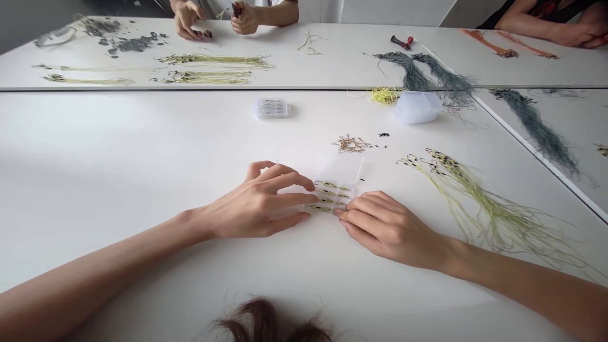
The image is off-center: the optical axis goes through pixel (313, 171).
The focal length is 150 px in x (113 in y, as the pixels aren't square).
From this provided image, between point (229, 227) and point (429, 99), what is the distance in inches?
17.02

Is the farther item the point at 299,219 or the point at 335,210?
the point at 335,210

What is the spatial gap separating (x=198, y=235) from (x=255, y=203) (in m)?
0.076

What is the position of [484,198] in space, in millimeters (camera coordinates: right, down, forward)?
(284, 60, 249)

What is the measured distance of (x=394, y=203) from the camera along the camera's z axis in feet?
0.623

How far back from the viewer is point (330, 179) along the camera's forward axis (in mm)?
247

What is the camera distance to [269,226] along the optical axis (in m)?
0.171

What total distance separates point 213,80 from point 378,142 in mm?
421

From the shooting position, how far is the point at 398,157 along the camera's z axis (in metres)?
0.281

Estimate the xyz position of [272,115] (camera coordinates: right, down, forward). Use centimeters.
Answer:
(-8.3, -14.9, 30.4)

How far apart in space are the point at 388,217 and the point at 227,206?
17.3 centimetres

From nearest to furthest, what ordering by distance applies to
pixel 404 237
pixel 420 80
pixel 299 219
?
1. pixel 404 237
2. pixel 299 219
3. pixel 420 80

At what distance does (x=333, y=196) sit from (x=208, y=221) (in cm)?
16.0

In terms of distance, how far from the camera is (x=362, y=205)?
0.594 ft

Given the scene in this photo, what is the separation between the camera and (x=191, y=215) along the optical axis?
164 millimetres

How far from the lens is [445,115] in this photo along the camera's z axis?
0.354 meters

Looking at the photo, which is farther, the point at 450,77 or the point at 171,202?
the point at 171,202

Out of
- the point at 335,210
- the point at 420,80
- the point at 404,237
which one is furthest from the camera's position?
the point at 420,80

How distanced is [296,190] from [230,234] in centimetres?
10.2

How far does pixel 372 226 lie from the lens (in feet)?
0.516

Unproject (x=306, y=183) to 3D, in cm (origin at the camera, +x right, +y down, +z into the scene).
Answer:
(-0.9, 2.2, 20.3)

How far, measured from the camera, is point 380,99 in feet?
1.176
